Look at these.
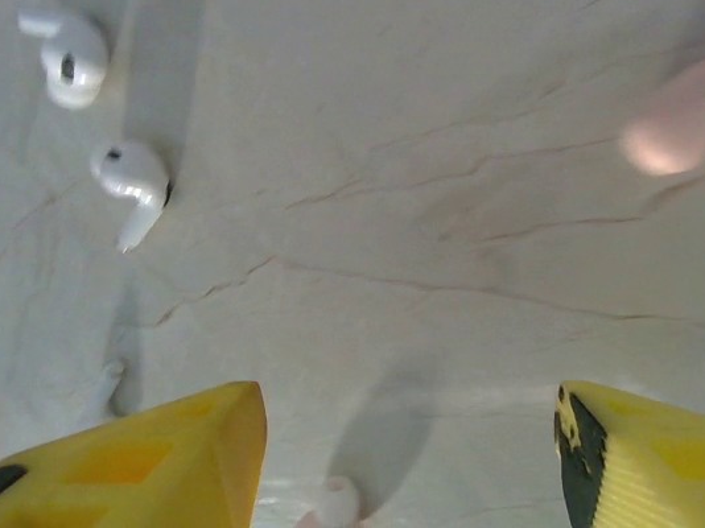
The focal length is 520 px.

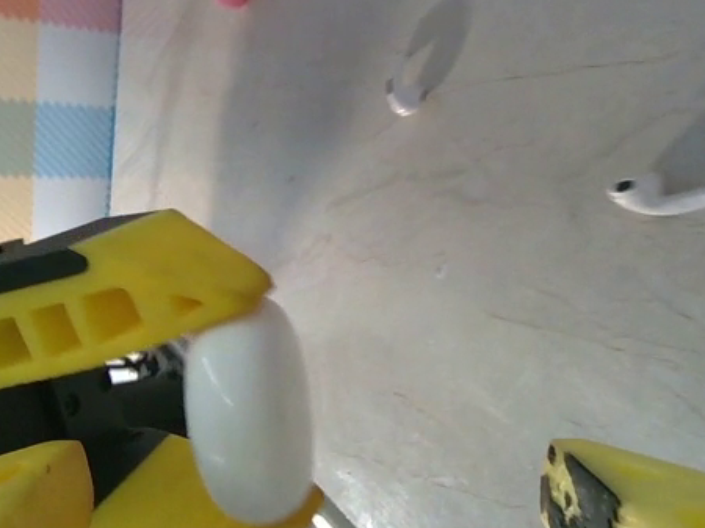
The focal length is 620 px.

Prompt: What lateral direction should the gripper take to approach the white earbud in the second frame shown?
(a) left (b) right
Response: b

